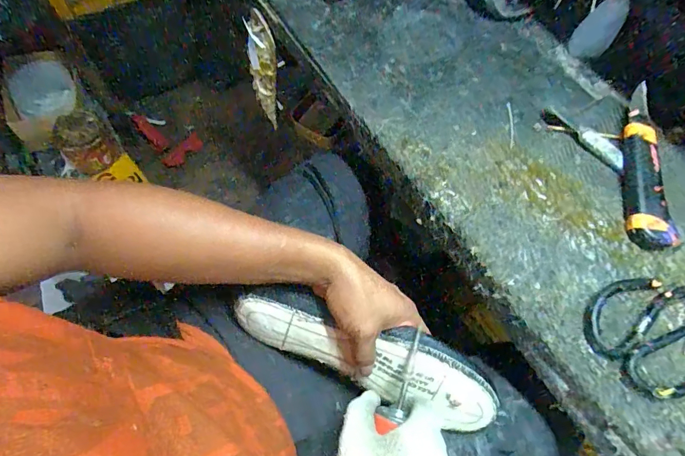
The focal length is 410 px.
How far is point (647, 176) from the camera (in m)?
0.400
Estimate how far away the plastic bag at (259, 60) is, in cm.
68.4
